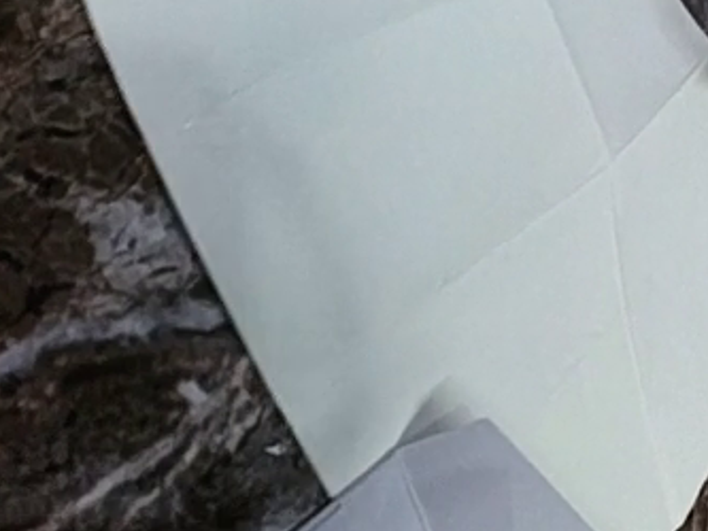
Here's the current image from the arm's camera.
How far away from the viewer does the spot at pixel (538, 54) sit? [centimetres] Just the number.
17.3

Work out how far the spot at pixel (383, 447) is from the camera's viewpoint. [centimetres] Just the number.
12.5

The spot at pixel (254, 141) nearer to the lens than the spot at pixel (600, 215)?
Yes

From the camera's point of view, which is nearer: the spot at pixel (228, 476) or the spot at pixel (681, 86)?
spot at pixel (228, 476)

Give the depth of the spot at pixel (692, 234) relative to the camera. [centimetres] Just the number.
23.3

